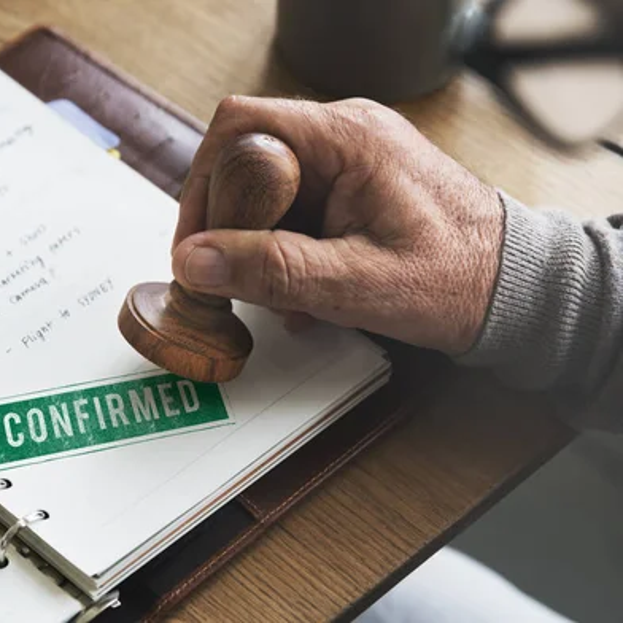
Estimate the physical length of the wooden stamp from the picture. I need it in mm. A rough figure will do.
88 millimeters
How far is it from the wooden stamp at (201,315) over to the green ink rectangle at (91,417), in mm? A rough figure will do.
52 millimeters
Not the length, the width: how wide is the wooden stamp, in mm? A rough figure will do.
44 millimeters
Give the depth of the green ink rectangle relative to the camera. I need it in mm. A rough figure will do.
630 millimeters
